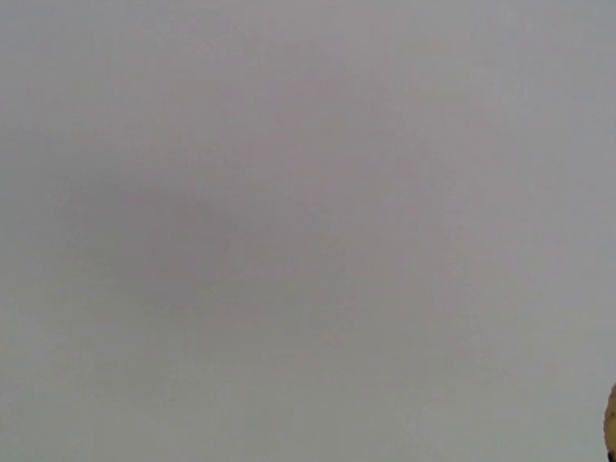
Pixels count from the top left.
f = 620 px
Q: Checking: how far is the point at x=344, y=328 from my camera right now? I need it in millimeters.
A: 258 millimeters
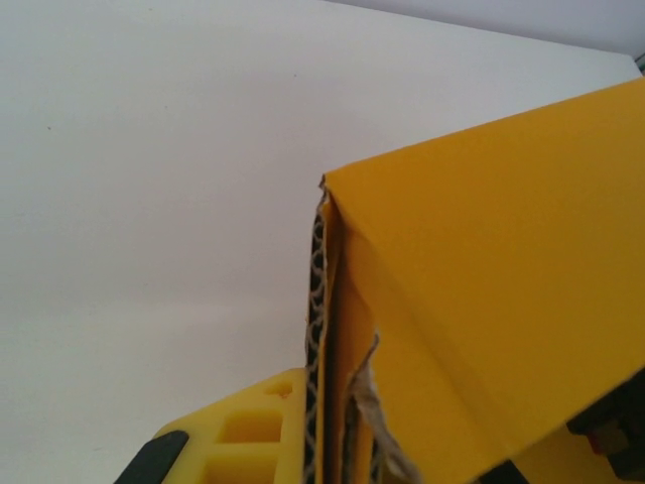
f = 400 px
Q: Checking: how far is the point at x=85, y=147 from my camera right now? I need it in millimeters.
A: 265 millimeters
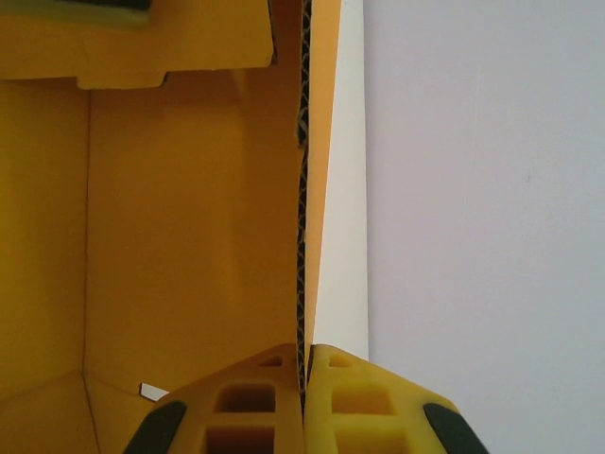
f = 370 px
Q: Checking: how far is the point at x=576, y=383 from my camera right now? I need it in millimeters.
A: 424 millimeters
